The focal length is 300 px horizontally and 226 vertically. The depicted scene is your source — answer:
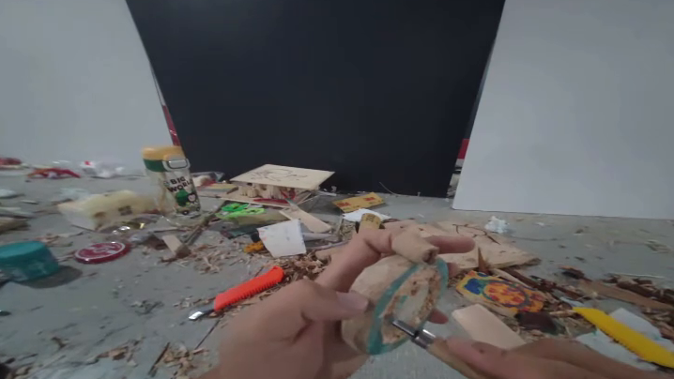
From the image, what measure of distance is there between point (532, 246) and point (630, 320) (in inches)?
9.57

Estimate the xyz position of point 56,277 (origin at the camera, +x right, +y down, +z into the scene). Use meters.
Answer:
(-0.426, 0.179, 0.462)

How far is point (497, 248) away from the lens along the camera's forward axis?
0.523 meters

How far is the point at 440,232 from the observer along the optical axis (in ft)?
1.937

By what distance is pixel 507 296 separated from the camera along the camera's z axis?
1.220 feet

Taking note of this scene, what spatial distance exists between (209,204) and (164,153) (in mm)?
245

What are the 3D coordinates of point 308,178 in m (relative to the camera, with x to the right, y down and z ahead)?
(-0.071, -0.035, 0.800)

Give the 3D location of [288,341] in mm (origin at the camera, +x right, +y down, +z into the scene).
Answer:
(-18, 75, 100)

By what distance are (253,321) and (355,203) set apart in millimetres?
689

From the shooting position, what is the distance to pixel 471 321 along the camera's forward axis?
334 millimetres

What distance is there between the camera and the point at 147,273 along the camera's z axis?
0.473m

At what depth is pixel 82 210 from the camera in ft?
2.045

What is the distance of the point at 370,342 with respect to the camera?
115 millimetres

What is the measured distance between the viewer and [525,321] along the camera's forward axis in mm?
323

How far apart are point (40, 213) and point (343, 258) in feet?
2.874

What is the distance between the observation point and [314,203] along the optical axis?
828 mm
